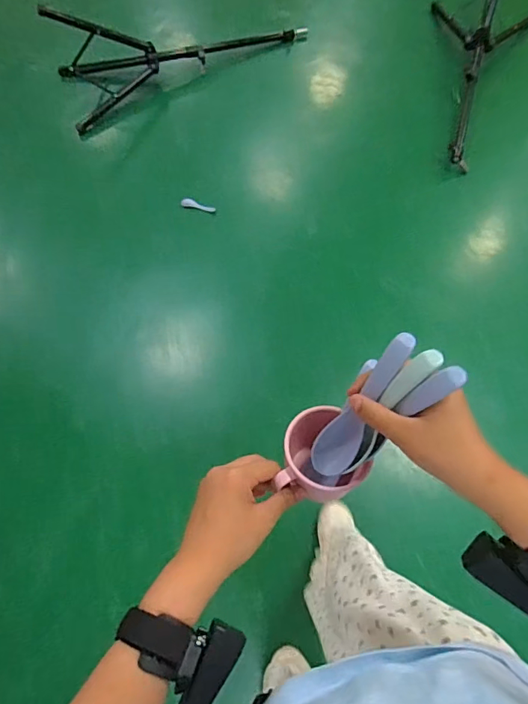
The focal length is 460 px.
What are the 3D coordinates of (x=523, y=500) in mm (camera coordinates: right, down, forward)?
(178, 102, 316)

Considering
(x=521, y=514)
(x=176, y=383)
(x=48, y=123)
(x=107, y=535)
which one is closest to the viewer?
(x=521, y=514)

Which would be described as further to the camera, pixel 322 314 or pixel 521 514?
pixel 322 314

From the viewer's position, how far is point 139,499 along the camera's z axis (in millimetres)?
1389

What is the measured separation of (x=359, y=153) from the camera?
1954mm

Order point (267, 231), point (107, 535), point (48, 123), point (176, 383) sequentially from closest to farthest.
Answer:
point (107, 535) → point (176, 383) → point (267, 231) → point (48, 123)

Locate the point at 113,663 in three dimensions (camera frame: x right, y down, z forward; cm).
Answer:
(-10.7, 22.2, 33.0)

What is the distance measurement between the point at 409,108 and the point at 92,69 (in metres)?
1.456

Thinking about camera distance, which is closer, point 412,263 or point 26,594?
point 26,594

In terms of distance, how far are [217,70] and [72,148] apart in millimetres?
869

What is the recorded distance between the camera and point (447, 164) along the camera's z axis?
1.855 meters

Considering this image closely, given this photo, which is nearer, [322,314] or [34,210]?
[322,314]

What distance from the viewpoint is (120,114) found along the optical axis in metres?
2.177

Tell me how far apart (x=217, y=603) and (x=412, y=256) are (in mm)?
1295

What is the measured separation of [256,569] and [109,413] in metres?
0.701

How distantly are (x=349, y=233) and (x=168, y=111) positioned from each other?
3.674 feet

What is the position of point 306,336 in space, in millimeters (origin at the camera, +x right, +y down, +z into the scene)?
(151, -56, 1618)

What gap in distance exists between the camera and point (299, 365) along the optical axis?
159.4 centimetres

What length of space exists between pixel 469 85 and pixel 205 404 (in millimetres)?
1948

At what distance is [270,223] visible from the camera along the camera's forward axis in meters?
1.886

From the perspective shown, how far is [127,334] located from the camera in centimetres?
168.4

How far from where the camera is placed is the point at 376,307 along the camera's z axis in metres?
1.617

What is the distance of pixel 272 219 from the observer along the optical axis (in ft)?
6.243
